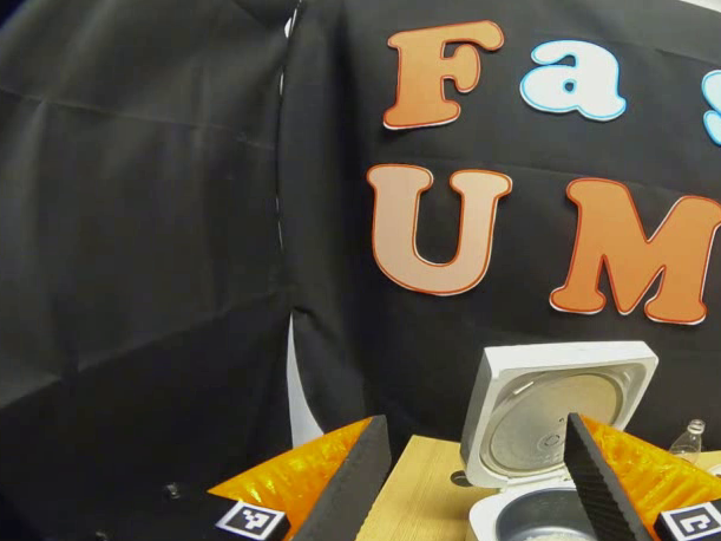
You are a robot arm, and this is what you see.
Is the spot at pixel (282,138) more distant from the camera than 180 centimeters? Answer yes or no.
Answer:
no
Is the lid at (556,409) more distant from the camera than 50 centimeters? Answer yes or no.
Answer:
no
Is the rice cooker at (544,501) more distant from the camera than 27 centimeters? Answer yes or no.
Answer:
yes
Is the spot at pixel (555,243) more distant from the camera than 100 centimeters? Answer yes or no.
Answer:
no
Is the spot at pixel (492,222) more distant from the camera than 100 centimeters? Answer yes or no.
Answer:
no
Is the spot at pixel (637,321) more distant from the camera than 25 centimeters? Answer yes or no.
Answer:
yes
